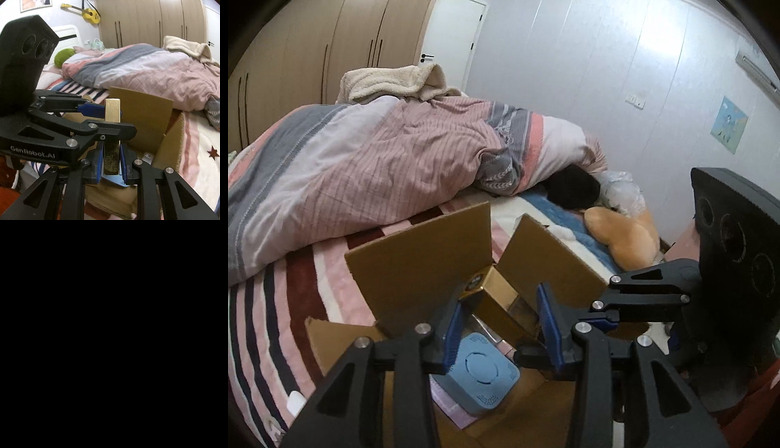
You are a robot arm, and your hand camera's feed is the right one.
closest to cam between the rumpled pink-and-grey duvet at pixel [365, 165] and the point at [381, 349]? the point at [381, 349]
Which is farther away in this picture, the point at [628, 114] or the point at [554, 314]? the point at [628, 114]
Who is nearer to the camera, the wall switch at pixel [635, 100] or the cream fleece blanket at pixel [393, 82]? the cream fleece blanket
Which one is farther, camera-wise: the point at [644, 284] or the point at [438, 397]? the point at [438, 397]
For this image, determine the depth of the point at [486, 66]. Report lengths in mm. 2020 millimeters
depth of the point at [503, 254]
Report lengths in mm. 211 millimeters
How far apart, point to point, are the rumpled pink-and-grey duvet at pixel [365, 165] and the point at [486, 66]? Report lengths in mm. 2597 millimeters
